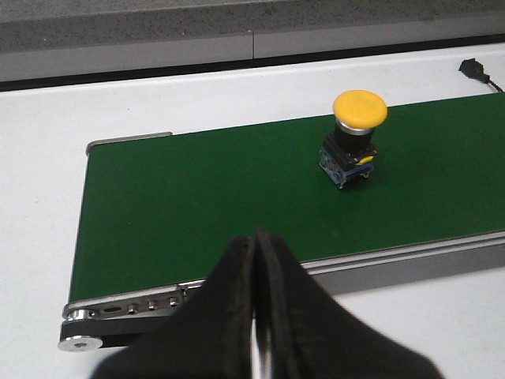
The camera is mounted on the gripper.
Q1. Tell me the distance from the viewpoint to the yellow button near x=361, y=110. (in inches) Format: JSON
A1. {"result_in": 10.5}

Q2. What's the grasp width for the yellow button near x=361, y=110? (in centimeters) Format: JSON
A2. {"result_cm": 3.5}

